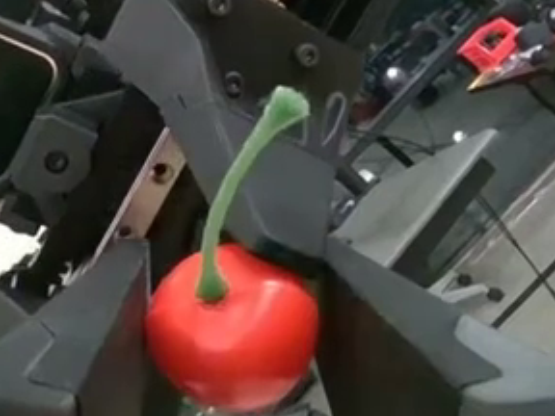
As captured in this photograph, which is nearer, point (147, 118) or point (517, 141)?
point (147, 118)

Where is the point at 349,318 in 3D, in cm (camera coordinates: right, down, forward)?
(0.9, 1.4, 8.7)

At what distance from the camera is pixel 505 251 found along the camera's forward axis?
337.9cm

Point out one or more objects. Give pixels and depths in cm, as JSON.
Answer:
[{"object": "green stem", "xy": [232, 182], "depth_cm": 9.5}, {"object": "red cherry", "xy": [232, 332], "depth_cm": 8.9}]

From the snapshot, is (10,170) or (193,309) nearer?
(193,309)

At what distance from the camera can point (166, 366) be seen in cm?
9.4

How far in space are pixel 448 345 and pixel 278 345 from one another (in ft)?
0.086

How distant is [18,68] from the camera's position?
0.497ft

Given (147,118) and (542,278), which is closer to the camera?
(147,118)

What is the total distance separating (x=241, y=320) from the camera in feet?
0.296

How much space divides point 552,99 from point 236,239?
271.4 cm

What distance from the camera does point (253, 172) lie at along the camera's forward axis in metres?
0.106

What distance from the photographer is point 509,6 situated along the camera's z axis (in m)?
2.514

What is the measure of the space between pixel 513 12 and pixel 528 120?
1.312m

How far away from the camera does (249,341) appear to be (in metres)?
0.089

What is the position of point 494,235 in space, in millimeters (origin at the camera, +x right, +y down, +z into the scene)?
(1127, 137, 3579)

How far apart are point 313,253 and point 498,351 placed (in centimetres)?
3.4

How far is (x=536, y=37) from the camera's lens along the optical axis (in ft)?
7.647
